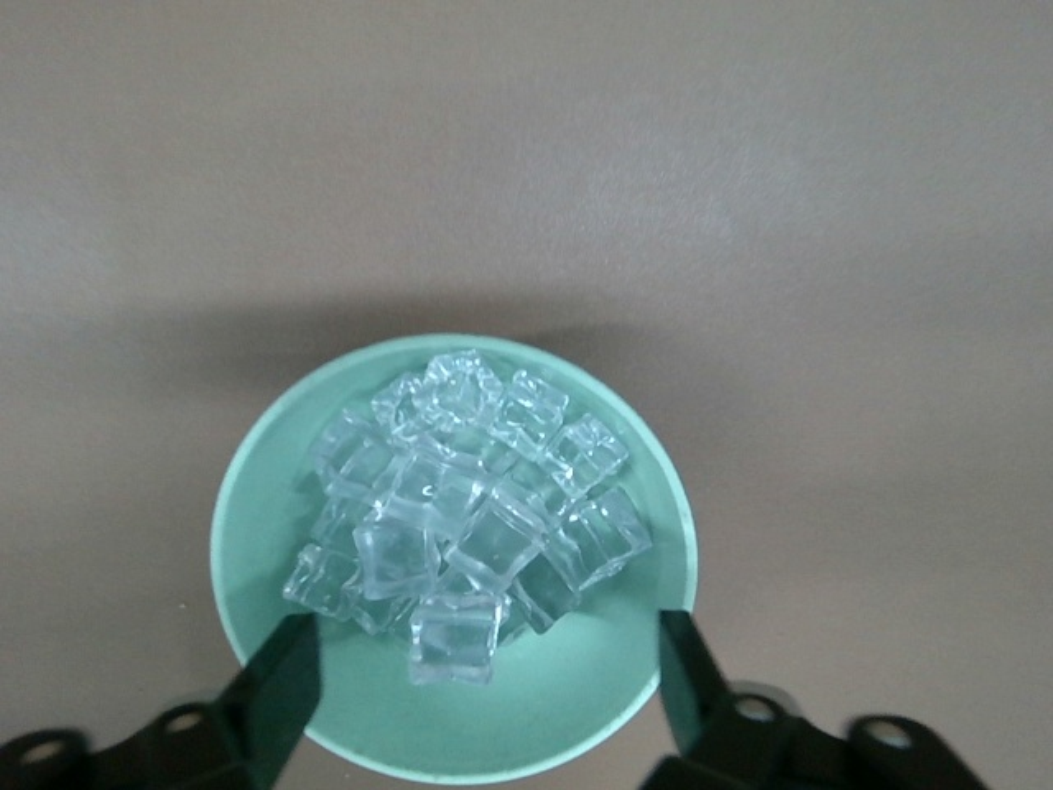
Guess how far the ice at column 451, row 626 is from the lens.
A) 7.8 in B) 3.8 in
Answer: A
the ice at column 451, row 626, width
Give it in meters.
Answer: 0.026 m
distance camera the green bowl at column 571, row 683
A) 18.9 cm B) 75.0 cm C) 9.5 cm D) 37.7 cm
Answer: A
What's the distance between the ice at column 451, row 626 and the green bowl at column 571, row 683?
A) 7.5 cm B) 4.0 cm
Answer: B
